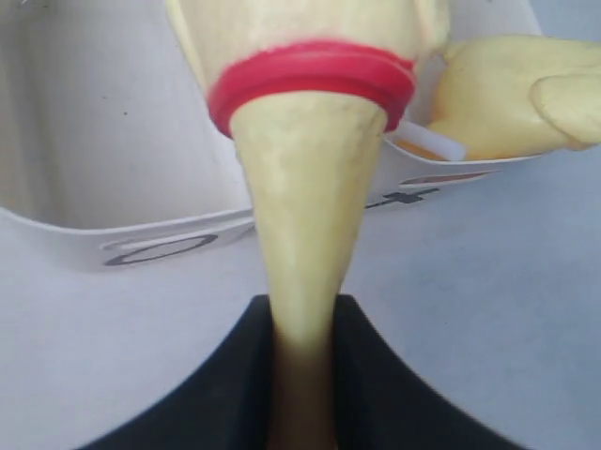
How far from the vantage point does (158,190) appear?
331 mm

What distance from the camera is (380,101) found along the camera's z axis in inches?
4.01

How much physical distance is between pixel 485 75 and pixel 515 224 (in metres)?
0.23

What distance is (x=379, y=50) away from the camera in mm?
97

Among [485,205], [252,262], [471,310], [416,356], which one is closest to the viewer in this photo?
[252,262]

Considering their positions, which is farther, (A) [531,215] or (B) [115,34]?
(A) [531,215]

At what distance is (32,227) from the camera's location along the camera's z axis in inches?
6.64

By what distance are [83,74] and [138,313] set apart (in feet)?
0.58

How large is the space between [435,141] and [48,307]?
0.25 m

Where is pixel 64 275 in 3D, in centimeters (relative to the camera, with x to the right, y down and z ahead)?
(-14.9, 4.5, 29.6)

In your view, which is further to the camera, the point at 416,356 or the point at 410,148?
the point at 416,356

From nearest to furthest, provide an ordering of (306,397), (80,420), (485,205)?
(306,397)
(80,420)
(485,205)

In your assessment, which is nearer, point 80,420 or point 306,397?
point 306,397

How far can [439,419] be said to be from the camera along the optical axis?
66 mm

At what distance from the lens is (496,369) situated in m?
0.39

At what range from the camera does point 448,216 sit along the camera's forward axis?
42.8 centimetres

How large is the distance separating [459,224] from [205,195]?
0.775 feet

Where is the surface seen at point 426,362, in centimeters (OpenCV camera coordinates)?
(10.2, 12.7, 37.2)

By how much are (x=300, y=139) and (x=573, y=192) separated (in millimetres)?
501

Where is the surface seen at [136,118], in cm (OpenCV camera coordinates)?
(-12.0, -6.3, 34.3)

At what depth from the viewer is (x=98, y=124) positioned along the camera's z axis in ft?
1.08

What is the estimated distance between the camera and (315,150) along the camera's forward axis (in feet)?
0.32

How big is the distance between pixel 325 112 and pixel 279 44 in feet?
0.05
